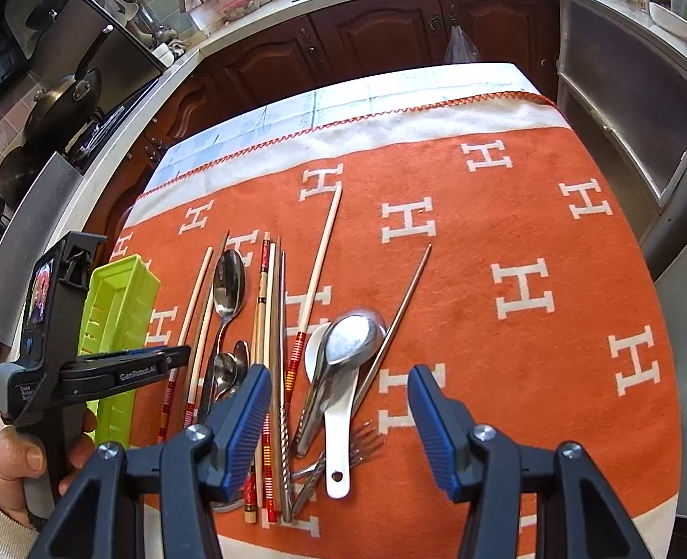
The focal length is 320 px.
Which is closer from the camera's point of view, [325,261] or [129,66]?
[325,261]

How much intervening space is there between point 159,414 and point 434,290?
0.907 feet

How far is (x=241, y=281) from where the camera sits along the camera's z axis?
27.1cm

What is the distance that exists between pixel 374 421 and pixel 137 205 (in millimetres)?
519

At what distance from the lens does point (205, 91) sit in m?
0.768

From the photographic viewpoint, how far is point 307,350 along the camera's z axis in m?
0.228

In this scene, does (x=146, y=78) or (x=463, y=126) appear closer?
(x=463, y=126)

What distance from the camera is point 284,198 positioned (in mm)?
330

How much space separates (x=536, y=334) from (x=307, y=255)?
7.87 inches

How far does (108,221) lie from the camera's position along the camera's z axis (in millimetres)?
473

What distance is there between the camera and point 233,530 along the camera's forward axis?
0.177 meters

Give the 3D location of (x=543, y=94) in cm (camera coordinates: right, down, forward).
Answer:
(68.1, -63.6, 77.8)

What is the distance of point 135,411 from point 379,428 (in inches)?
10.10

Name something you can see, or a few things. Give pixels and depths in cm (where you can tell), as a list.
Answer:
- white ceramic spoon [336, 429]: 18.2 cm
- orange cloth [518, 223]: 23.2 cm
- grey appliance [647, 130]
- steel spoon [351, 341]: 20.8 cm

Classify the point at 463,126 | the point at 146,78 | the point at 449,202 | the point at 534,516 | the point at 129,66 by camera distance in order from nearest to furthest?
the point at 534,516, the point at 449,202, the point at 463,126, the point at 129,66, the point at 146,78

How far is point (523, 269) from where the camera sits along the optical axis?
8.40 inches

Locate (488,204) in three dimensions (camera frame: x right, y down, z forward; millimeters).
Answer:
(127, -66, 250)

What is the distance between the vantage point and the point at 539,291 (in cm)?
20.1
